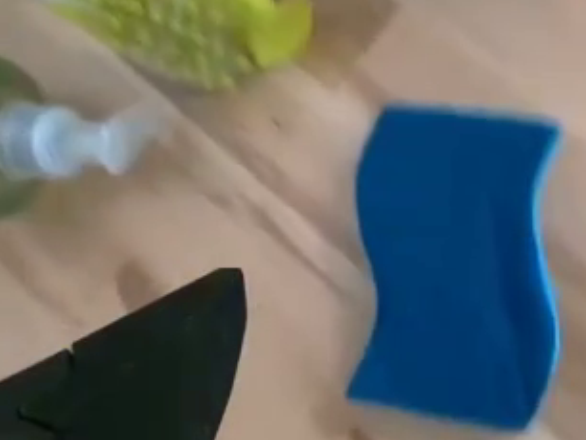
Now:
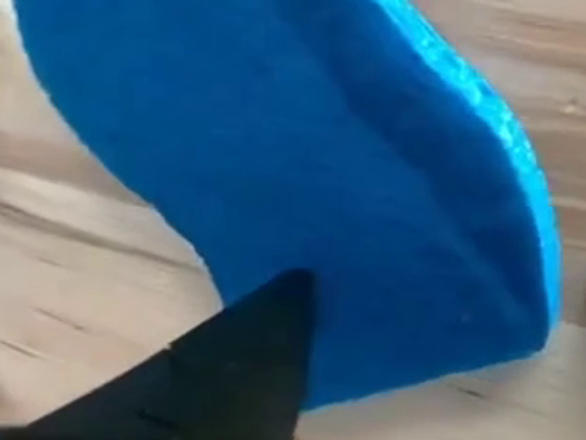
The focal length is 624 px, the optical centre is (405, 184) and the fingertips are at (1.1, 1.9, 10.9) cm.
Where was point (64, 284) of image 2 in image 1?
[264, 272]
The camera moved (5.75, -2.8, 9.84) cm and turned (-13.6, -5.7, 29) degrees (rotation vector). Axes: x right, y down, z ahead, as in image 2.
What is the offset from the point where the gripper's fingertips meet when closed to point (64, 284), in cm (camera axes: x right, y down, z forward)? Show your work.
Match in image 1: (264, 272)
Lens distortion: small
Corrected for the turn = (264, 272) rotated by (13.6, 5.7, -29) degrees = (349, 169)
Shift in x = 349 - 64 = 285 px
Pixels from centre = 349 - 405 = -56 px
Depth = (focal length * move right - pixels from centre * move ahead) / shift = (624 * 5.75 - (-56) * 9.84) / 285 = (3588 - (-551.04)) / 285 = 4139.04 / 285 = 14.5 cm
Right of the camera = (x - centre x) * depth / focal length = (64 - 405) * 14.5 / 624 = -7.9 cm
Down from the camera = (y - centre y) * depth / focal length = (284 - 184) * 14.5 / 624 = 2.3 cm
Offset = (right, down, depth) - fingertips = (-7.9, 2.3, 14.5) - (1.1, 1.9, 10.9) = (-9.0, 0.4, 3.6) cm
Between the fingers? no
